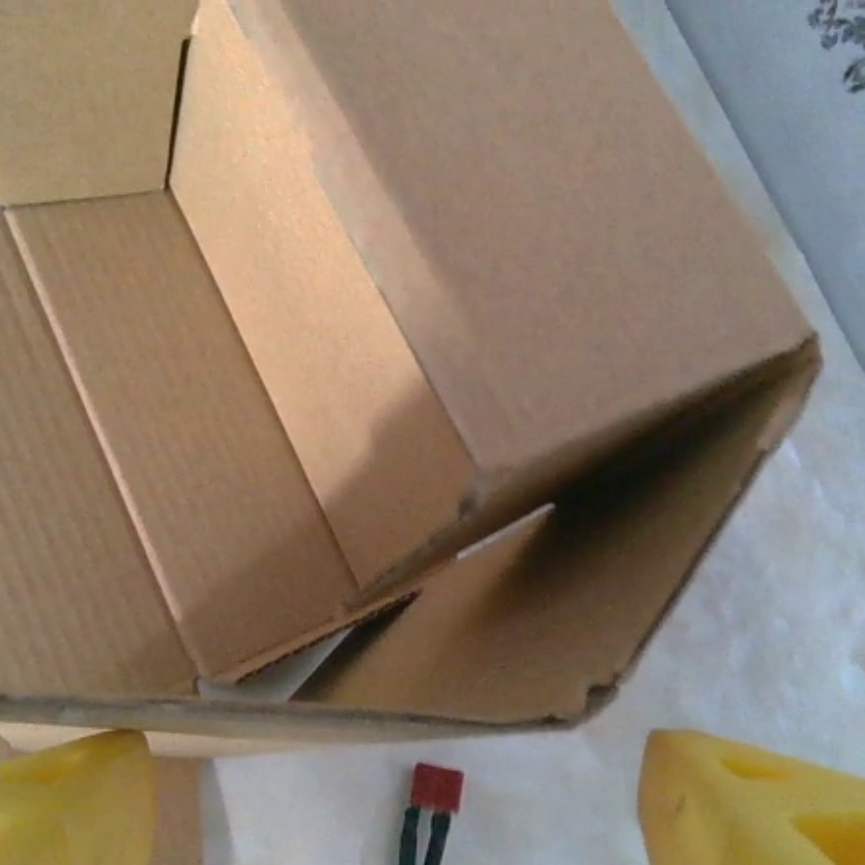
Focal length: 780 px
Query: Ignoring left-right and up-down, how far ahead of the fingers along the approach axis is the red plug located at (437, 787)? Measure in m. Digits only.
Result: 0.079
Query: Ignoring left-right and up-down, how far ahead of the fingers along the approach axis is the box located at (122, 437)? Measure in m. Digits only.
Result: 0.127
Query: Is the closest approach of the TCP's axis to the red plug located at (437, 787) within 0.05 m?
Result: no
